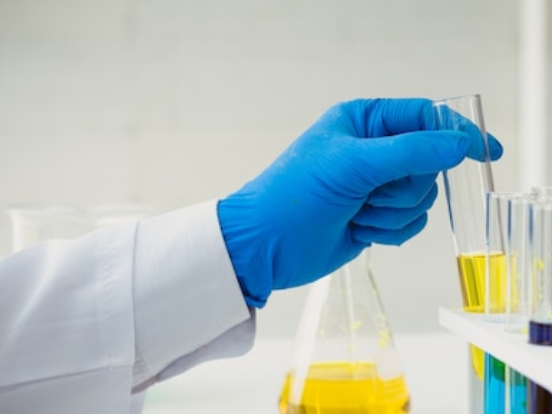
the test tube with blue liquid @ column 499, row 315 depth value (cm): 72.6
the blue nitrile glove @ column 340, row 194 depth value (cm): 84.0
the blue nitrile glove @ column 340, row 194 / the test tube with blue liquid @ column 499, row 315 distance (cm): 15.0
